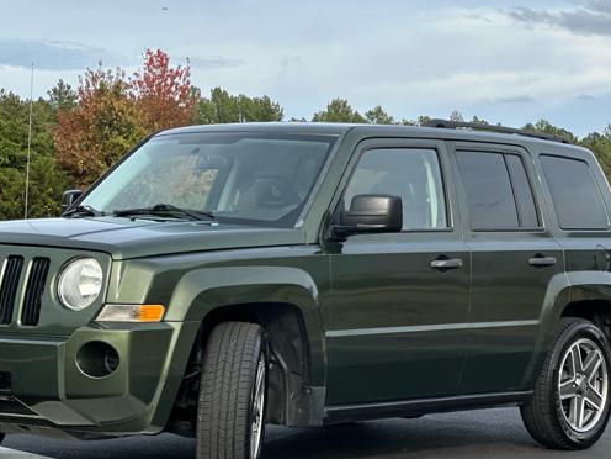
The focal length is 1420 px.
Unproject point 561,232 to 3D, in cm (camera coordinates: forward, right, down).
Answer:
(917, 165, 2)

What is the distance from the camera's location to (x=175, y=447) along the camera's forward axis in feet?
28.0

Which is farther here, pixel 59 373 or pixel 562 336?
pixel 562 336

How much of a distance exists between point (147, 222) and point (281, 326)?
869 mm

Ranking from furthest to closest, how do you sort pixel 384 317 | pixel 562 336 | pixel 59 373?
1. pixel 562 336
2. pixel 384 317
3. pixel 59 373

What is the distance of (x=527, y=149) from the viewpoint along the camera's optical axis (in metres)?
9.18

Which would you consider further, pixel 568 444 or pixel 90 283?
pixel 568 444

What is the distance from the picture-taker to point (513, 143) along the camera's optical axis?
9.04 m

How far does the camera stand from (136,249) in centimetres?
652

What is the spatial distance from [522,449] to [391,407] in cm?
170

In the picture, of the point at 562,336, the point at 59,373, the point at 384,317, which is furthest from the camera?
the point at 562,336

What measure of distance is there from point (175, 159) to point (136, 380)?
2046mm

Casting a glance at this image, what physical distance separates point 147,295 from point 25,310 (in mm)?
599

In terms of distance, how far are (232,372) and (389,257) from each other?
1.39 meters

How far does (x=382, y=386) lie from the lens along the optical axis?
7.61 m

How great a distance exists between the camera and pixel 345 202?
7614mm

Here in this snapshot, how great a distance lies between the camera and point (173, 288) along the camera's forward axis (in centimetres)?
652

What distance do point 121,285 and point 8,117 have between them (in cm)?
6891

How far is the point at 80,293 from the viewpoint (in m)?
6.52

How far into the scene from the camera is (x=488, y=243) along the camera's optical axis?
8.41 m

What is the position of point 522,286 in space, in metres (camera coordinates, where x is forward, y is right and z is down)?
(8.59, 1.31, 0.35)

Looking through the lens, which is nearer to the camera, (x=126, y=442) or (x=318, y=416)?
(x=318, y=416)

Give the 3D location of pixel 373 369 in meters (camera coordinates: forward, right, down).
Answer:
(7.53, 0.36, 0.74)
